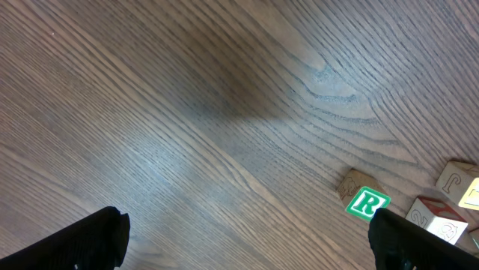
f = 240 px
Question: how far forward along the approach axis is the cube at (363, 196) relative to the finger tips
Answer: That'd be 9.8 cm.

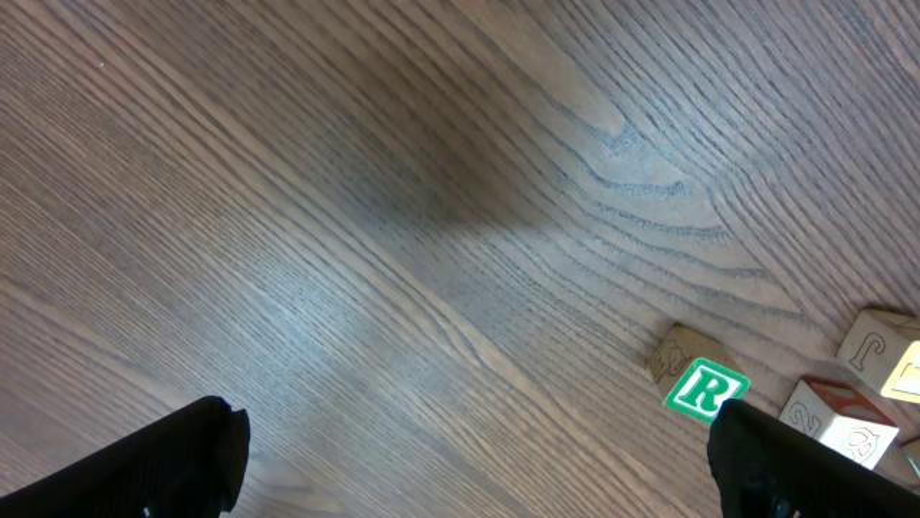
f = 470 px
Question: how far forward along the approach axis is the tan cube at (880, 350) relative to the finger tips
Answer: That'd be 10.1 cm.

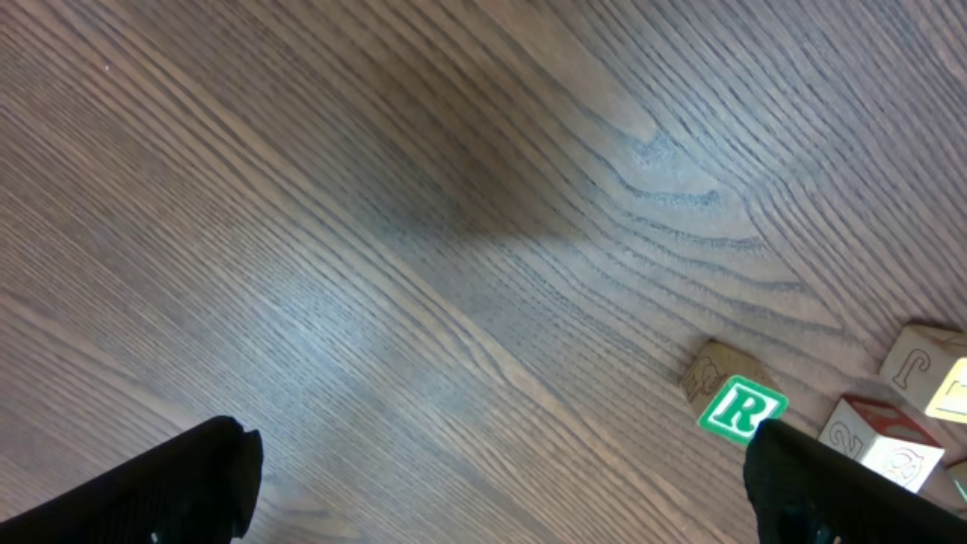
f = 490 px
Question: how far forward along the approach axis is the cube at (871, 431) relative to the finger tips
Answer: That'd be 9.7 cm.

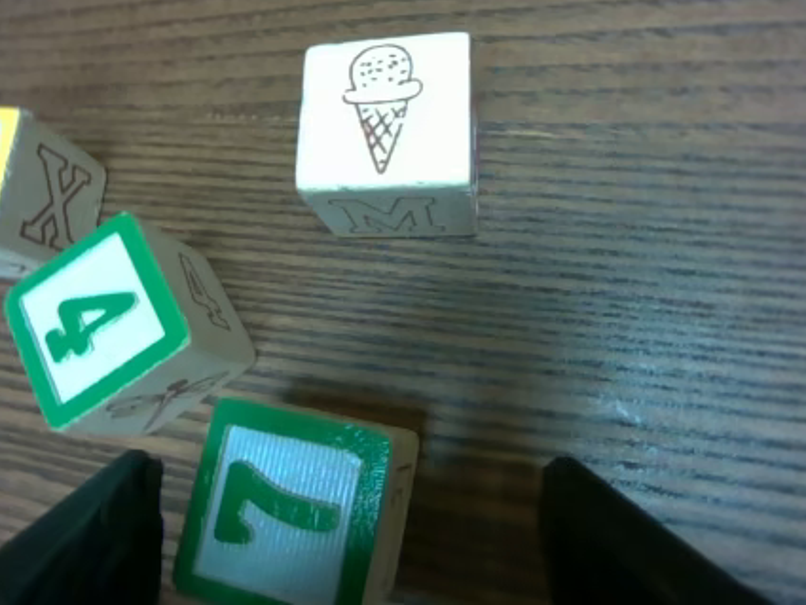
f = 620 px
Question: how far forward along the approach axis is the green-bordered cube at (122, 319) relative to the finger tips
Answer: That'd be 2.1 cm.

